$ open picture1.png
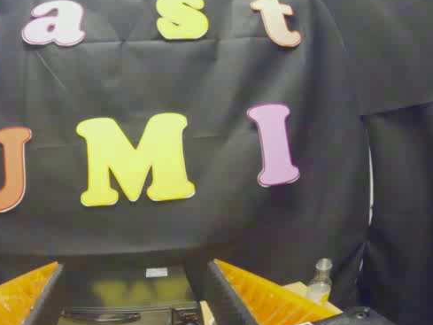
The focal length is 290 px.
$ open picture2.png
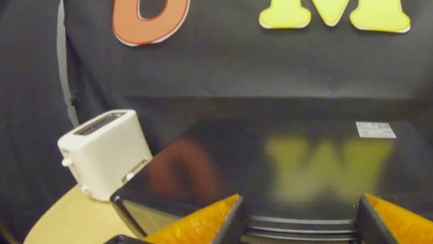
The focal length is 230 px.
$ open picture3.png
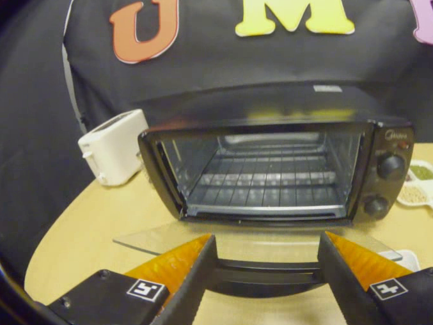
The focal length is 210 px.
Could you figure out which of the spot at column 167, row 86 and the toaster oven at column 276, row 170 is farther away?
the spot at column 167, row 86
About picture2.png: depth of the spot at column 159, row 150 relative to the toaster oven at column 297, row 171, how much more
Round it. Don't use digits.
forty-seven centimetres
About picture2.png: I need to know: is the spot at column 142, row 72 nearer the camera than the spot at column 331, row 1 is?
no
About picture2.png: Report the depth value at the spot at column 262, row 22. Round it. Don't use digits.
forty-five centimetres
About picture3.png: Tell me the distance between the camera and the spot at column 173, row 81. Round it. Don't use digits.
sixty centimetres
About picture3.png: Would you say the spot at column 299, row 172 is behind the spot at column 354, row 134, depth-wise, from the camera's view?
yes
